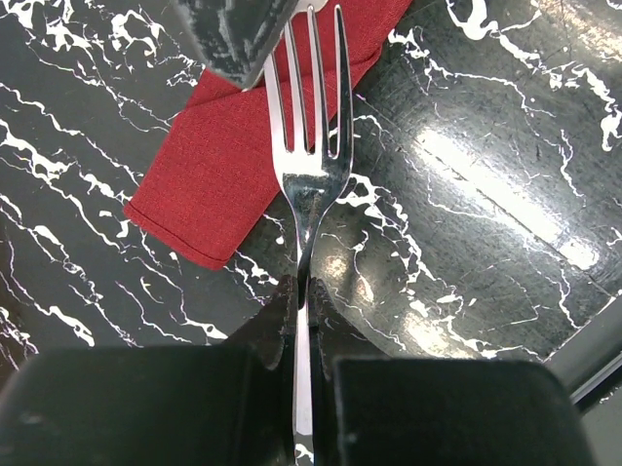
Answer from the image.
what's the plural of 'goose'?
geese
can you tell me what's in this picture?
a gripper is over a metal fork and a red cloth on a black surface with white marble-like veins, with a grey object near the top.
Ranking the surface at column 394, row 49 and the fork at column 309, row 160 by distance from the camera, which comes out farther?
The surface at column 394, row 49, I'd say.
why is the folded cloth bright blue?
it's actually red.
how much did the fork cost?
i can't tell its price from a photo.
